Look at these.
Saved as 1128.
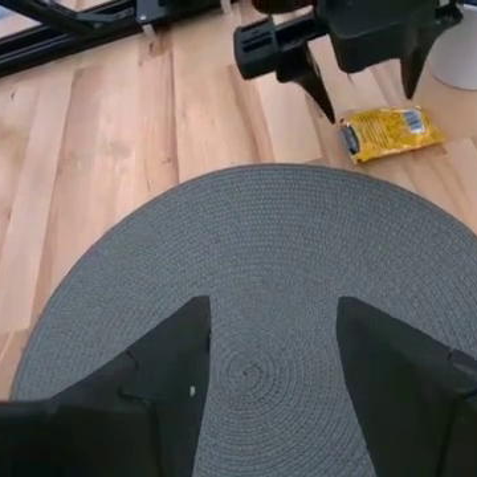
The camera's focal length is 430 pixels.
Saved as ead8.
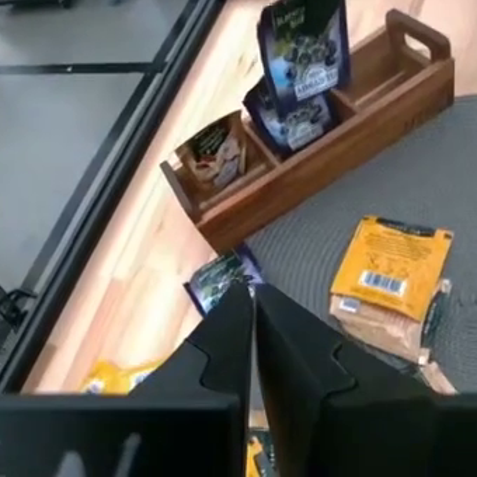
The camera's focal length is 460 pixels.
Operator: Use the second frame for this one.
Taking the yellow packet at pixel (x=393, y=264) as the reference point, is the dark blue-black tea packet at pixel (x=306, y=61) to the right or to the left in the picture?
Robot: left
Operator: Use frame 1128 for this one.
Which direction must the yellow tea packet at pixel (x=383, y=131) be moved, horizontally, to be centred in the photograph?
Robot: left
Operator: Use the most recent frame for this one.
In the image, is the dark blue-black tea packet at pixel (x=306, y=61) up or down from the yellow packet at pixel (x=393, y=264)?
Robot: up
